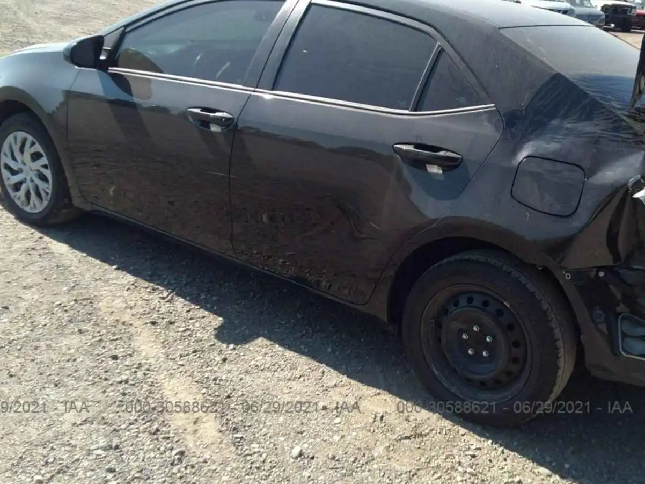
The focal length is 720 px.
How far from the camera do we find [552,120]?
109 inches

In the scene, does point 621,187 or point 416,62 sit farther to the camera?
point 416,62

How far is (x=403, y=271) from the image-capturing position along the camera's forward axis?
127 inches

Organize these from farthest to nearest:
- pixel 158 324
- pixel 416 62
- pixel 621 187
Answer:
pixel 158 324 > pixel 416 62 > pixel 621 187

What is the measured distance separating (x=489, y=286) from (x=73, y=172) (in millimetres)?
2745

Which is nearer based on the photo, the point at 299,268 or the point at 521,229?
the point at 521,229

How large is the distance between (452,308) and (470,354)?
0.70 ft

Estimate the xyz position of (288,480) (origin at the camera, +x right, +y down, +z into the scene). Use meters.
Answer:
(-0.12, 0.89, 2.77)

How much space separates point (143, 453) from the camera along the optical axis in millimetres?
2883

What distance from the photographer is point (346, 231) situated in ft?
10.7

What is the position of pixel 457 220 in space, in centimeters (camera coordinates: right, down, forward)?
(55, -9, 289)

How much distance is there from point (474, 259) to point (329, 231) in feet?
2.43

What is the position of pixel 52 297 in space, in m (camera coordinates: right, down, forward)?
(-1.42, 0.29, 3.99)

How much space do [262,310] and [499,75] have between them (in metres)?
1.81

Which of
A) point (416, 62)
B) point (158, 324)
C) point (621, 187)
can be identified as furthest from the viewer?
point (158, 324)

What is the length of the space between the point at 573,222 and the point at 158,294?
2371 mm

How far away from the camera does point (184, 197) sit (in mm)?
3894

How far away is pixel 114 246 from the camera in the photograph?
467 cm

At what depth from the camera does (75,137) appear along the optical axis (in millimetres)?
4357

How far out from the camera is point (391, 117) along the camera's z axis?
10.3ft

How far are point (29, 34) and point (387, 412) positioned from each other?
12.5 m

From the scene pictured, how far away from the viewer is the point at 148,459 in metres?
2.85

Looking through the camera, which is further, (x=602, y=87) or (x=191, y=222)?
(x=191, y=222)
